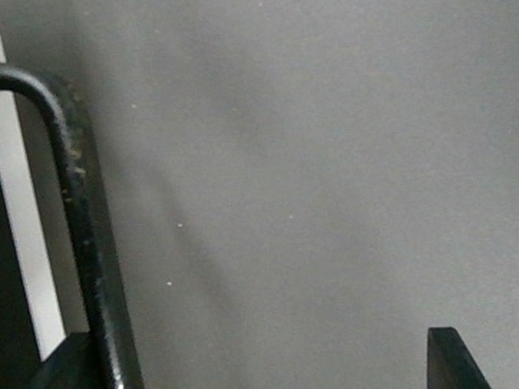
How far is the black bar handle at pixel (88, 237) laterally from where the fingertips are? Round it. Answer in a sentence.
My estimate is 4 cm to the left.
In its own camera frame, must the tool tip rise or drop to point straight at the black bar handle at pixel (88, 237)? Tell me briefly.
Should be up.
